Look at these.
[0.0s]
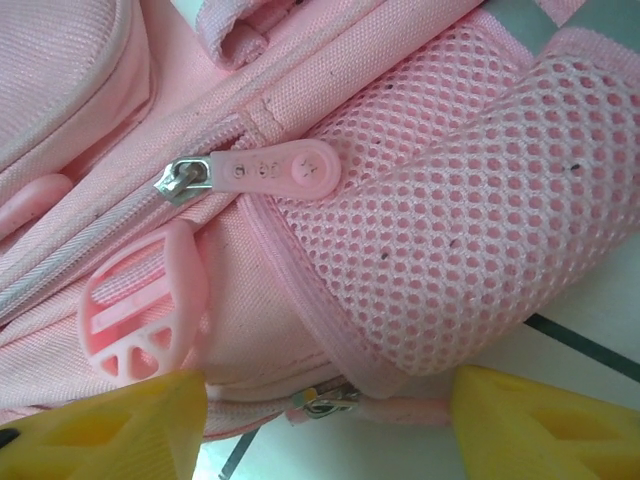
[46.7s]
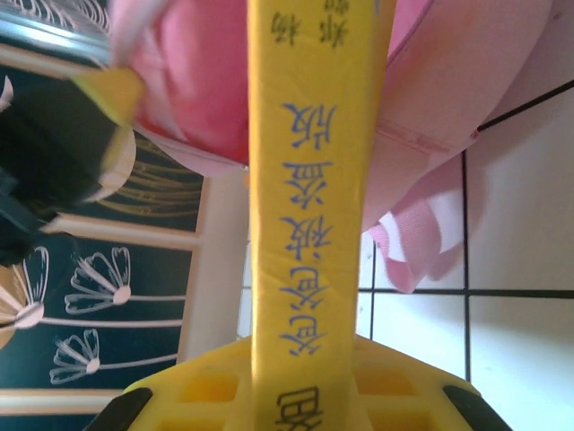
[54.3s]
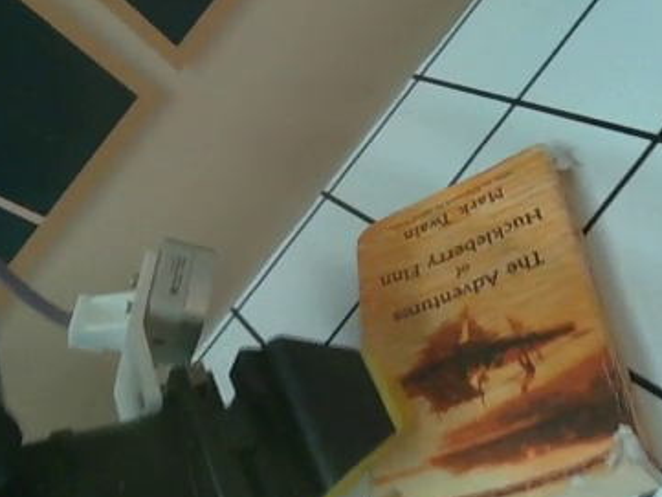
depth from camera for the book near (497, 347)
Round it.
I'd say 30 centimetres.

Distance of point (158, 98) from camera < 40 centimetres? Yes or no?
No.

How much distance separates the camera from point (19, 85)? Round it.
47 centimetres.

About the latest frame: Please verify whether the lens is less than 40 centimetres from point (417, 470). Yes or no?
Yes.

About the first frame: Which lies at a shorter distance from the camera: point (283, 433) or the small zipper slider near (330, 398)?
I'd say the small zipper slider near (330, 398).

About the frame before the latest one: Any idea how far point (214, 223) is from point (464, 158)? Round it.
69 centimetres

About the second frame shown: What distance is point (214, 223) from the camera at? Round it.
It's about 85 centimetres away.

